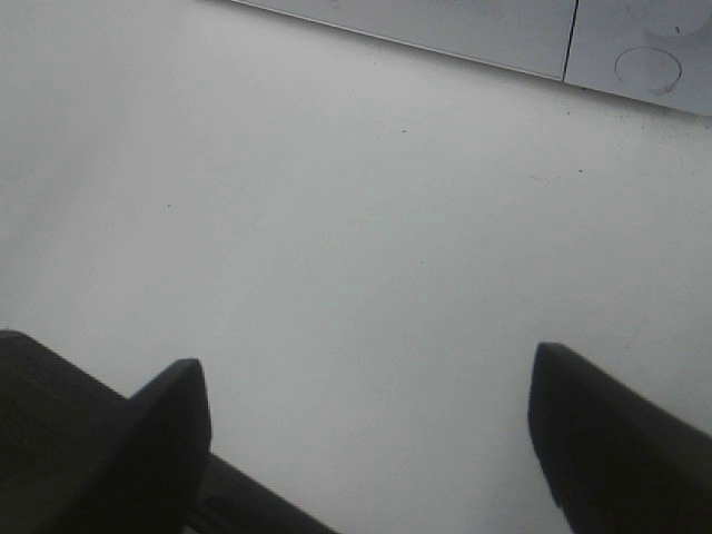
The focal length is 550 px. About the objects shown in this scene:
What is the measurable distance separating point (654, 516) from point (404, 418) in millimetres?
258

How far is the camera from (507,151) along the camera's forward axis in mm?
377

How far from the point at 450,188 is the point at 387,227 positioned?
50mm

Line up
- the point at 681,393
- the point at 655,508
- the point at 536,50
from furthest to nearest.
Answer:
the point at 536,50, the point at 681,393, the point at 655,508

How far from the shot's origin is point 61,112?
0.474 meters

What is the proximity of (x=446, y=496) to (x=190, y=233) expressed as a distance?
0.794 ft

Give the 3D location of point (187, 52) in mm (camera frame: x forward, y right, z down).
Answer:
(474, -143, -164)

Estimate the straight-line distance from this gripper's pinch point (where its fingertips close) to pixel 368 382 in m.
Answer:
0.222

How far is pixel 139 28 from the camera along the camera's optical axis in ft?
1.630

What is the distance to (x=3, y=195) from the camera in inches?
17.63

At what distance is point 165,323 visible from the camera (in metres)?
0.376

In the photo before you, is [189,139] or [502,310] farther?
[189,139]

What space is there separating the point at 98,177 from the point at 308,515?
0.970 feet

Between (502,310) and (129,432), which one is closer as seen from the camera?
(129,432)

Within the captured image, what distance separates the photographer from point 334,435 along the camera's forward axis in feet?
1.077

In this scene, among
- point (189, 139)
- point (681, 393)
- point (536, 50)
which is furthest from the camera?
point (189, 139)

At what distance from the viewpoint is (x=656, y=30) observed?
0.909 feet

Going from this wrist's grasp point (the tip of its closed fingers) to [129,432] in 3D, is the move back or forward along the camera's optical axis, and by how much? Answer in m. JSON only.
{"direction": "back", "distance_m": 0.032}

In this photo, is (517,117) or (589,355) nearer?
(589,355)

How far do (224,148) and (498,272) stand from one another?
22.5 cm

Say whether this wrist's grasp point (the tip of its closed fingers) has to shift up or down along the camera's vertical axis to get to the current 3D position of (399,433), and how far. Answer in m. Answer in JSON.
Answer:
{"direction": "down", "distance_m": 0.076}

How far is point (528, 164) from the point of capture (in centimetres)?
37.0

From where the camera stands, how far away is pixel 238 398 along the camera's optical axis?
345 millimetres

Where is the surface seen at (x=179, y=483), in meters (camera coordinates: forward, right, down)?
(0.114, -0.036, 0.048)

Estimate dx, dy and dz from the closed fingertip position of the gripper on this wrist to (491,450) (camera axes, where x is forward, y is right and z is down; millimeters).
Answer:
(186, 73, 80)

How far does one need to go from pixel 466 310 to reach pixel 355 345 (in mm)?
72

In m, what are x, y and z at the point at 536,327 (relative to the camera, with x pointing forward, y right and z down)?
(0.328, 0.105, 0.047)
